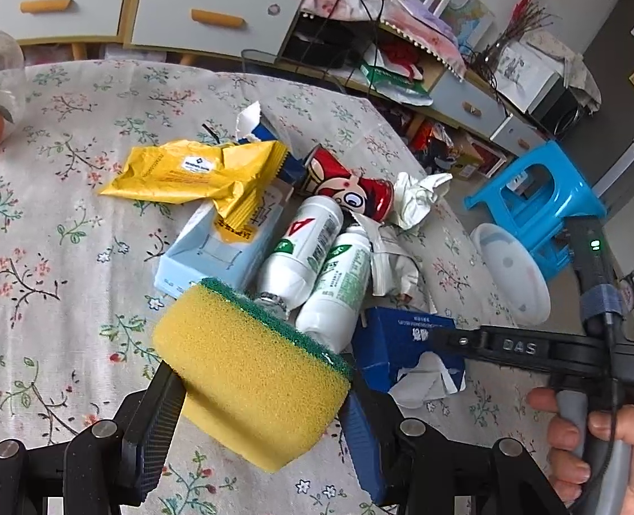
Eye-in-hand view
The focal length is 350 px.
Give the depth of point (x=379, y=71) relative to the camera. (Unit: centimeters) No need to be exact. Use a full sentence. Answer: Looking through the camera, point (x=379, y=71) is about 99 centimeters away.
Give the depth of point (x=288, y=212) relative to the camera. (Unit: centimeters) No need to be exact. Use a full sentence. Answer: Looking through the camera, point (x=288, y=212) is about 29 centimeters away.
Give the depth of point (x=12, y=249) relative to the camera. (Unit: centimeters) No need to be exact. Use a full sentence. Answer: Looking through the camera, point (x=12, y=249) is about 17 centimeters away.
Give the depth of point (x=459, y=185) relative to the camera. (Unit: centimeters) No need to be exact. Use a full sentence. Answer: Looking through the camera, point (x=459, y=185) is about 143 centimeters away.
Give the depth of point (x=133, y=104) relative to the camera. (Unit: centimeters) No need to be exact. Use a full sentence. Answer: Looking through the camera, point (x=133, y=104) is about 30 centimeters away.
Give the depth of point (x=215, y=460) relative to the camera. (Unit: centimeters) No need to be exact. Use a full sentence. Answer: Looking through the camera, point (x=215, y=460) is about 17 centimeters away.
